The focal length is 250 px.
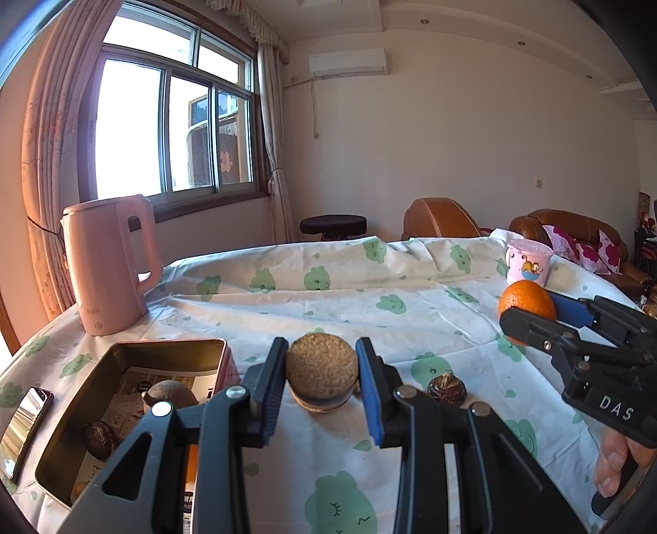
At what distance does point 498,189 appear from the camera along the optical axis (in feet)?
6.56

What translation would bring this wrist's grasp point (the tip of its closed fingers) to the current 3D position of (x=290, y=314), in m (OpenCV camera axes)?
(-0.043, 0.011, 0.216)

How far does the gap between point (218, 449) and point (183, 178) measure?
175.0 centimetres

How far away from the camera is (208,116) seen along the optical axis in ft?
4.77

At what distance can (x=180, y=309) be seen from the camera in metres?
0.36

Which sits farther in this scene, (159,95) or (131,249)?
(159,95)

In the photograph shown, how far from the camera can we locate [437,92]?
70.34 inches

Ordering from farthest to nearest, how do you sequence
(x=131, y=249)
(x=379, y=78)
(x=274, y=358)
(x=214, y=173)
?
(x=379, y=78)
(x=214, y=173)
(x=131, y=249)
(x=274, y=358)

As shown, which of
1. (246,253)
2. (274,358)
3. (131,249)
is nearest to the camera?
(274,358)

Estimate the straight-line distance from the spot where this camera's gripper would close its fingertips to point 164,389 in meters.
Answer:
0.13

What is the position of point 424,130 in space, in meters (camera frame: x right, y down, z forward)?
(1.014, -1.479, 1.999)

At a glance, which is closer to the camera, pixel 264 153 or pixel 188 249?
pixel 188 249

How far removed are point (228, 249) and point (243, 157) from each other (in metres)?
0.94

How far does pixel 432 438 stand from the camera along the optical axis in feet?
0.18

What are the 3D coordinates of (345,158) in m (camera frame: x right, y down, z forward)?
(0.246, -1.225, 2.298)

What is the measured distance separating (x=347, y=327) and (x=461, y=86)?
9.352 ft

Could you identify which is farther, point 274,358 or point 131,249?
point 131,249

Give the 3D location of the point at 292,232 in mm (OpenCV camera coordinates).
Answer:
(-288, -482, 2437)

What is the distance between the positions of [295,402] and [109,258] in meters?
0.35

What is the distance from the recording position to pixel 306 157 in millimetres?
2369

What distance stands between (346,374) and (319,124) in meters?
2.67

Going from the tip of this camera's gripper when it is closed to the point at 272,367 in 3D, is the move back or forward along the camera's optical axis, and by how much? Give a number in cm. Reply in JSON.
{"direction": "back", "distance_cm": 3.9}

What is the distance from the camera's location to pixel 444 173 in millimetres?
2109

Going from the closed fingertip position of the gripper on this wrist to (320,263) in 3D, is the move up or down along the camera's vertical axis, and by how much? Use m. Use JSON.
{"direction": "up", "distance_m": 0.066}

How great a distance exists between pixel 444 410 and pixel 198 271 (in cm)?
44.2

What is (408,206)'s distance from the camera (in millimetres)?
2335

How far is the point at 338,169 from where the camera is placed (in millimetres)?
2358
